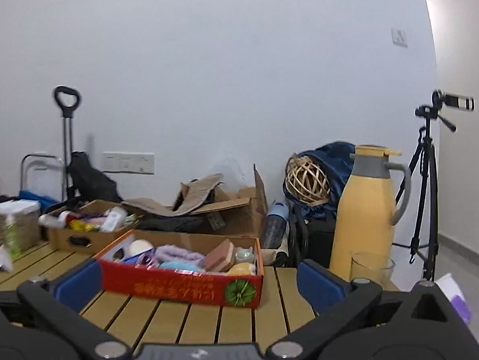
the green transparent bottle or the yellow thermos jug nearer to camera the yellow thermos jug
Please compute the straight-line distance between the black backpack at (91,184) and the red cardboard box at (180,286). 74.2 centimeters
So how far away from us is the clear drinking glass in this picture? 44.3 centimeters
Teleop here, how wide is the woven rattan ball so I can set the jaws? 14.9 centimeters
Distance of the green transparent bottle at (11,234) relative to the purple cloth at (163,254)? 43.2 centimeters
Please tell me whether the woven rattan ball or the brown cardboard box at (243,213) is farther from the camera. the woven rattan ball
